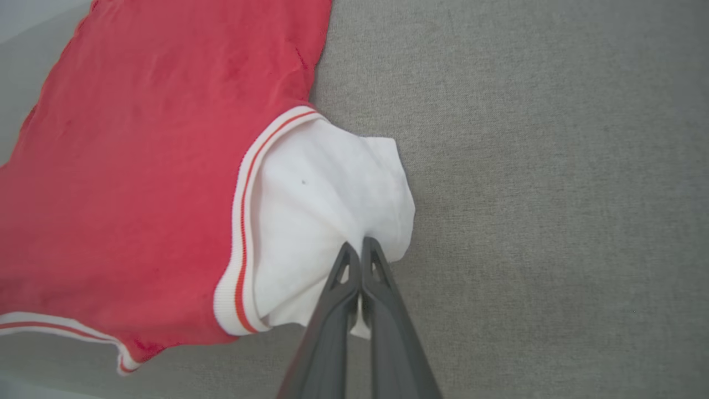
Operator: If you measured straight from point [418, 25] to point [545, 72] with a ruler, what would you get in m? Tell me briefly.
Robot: The 3D distance between point [418, 25] and point [545, 72] comes to 0.097 meters.
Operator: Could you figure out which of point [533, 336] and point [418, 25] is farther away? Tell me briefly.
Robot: Comparing point [533, 336] with point [418, 25], the object at greater depth is point [418, 25].
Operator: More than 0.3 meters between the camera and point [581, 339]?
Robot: No
